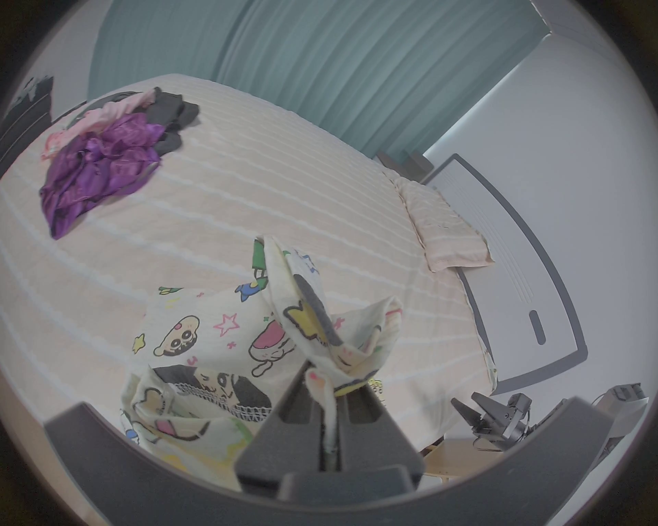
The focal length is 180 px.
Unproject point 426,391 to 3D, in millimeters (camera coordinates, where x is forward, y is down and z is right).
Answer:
(321, 296, 226)

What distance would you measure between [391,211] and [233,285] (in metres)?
0.69

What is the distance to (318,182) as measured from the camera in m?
0.52

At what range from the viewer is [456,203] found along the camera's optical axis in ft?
3.20

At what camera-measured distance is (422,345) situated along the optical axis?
0.39 m

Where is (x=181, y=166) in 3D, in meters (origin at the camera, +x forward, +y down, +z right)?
(0.280, -0.204, -0.309)

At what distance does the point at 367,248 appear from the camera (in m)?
0.47

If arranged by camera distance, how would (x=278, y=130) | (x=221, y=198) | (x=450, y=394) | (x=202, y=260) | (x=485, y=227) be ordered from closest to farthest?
1. (x=202, y=260)
2. (x=221, y=198)
3. (x=450, y=394)
4. (x=278, y=130)
5. (x=485, y=227)

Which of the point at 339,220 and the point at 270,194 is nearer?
the point at 270,194

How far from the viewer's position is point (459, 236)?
716 mm

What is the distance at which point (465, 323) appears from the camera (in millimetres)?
611

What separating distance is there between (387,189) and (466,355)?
2.763ft

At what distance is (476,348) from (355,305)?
67.7cm

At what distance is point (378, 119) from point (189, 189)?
1.46 meters

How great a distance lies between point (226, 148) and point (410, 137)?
1.56 metres

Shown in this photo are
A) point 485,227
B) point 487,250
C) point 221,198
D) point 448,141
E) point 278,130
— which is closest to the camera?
point 221,198

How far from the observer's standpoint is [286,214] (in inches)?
14.63

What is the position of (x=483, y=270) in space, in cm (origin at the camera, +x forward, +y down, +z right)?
(73.9, 3.8, 79.9)

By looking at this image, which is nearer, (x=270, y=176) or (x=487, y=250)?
(x=270, y=176)

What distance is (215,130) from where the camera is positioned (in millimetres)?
396

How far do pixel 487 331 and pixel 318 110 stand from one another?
172.2cm

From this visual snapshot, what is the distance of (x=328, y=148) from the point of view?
2.547ft

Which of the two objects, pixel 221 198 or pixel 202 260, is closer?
pixel 202 260
